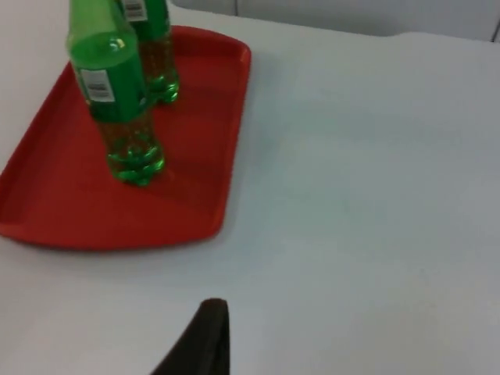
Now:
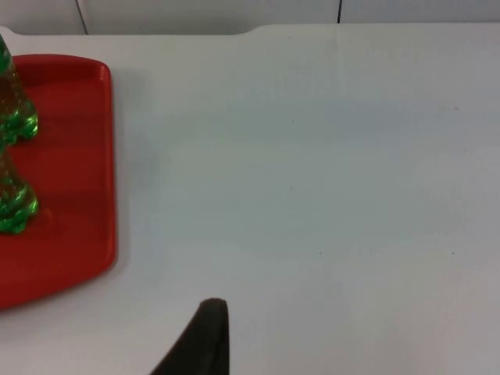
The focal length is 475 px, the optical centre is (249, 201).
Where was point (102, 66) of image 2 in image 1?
[245, 49]
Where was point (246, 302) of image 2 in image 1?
[333, 301]
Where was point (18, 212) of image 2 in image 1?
[145, 167]
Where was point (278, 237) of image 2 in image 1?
[380, 246]
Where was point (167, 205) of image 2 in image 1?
[277, 190]
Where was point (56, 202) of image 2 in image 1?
[179, 165]
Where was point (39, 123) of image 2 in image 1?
[179, 90]
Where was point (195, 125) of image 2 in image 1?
[320, 119]
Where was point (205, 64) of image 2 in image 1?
[343, 61]
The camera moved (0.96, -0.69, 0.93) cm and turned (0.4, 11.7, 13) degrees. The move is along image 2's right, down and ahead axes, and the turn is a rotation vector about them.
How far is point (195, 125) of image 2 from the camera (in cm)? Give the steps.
In image 1: (320, 119)
Lens distortion: small
With the camera's turn undone = (320, 119) rotated by (-0.4, -11.7, -13) degrees = (204, 120)
Shift in x = 204 - 195 = 9 px, too small to triangulate
Depth by eye ≈ 58.8 cm
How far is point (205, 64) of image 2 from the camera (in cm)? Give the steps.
In image 1: (343, 61)
Lens distortion: small
With the camera's turn undone = (343, 61) rotated by (-0.4, -11.7, -13) degrees = (213, 60)
Shift in x = 213 - 205 = 8 px, too small to triangulate
Depth by eye ≈ 67.3 cm
